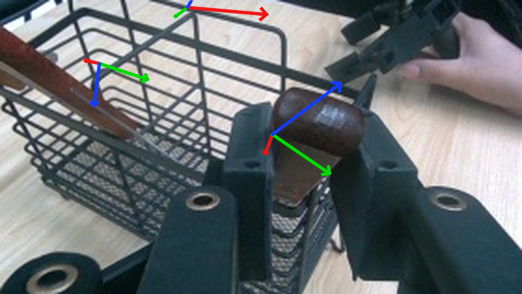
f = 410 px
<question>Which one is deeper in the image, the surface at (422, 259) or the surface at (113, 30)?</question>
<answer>the surface at (113, 30)</answer>
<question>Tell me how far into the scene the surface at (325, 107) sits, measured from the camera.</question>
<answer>3.4 in</answer>
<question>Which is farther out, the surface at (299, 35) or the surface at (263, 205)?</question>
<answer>the surface at (299, 35)</answer>
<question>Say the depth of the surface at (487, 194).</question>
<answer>12.4 in</answer>
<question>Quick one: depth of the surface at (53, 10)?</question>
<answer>21.2 in</answer>
